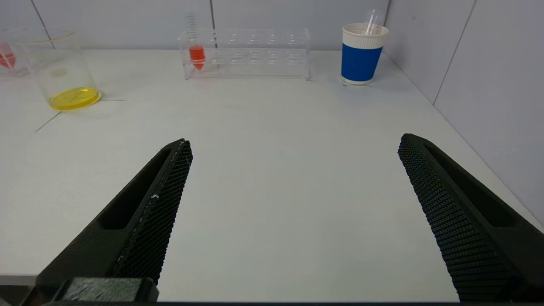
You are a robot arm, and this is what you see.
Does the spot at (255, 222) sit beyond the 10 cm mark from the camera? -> yes
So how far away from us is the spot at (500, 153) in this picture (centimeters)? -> 31.6 cm or so.
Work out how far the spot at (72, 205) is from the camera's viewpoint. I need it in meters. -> The camera is 0.283 m from the spot at (72, 205).
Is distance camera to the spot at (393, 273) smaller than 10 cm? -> no
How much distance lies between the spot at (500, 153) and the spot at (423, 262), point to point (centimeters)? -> They're about 18.3 cm apart.
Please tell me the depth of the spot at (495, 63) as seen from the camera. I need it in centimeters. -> I'd say 32.4 cm.
